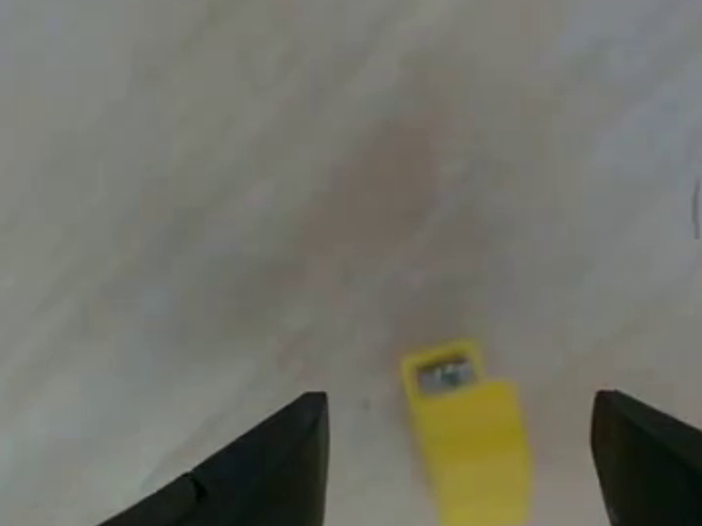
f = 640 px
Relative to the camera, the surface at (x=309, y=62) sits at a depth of 4 in.
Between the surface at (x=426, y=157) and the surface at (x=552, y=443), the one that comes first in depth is the surface at (x=426, y=157).
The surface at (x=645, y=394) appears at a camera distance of 5 in.
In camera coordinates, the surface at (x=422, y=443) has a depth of 5 in.
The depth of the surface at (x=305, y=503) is 3 in.
